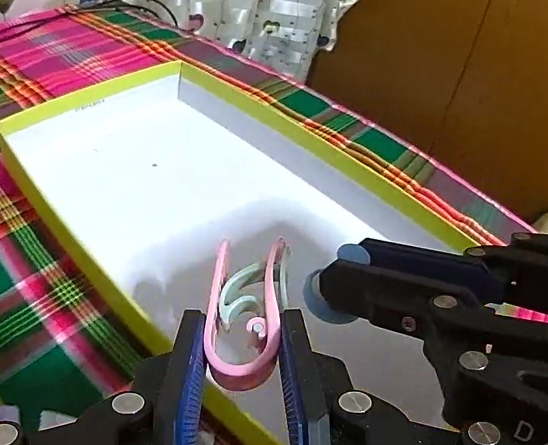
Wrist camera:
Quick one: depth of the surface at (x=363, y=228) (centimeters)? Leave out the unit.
25.3
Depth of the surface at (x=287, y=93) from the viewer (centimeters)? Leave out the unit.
36.3
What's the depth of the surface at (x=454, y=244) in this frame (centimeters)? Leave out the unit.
22.0
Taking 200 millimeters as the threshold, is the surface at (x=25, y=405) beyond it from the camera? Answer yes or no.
no
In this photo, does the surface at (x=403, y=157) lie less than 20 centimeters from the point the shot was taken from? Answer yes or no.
no
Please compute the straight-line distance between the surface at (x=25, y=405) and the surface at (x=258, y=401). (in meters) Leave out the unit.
0.098
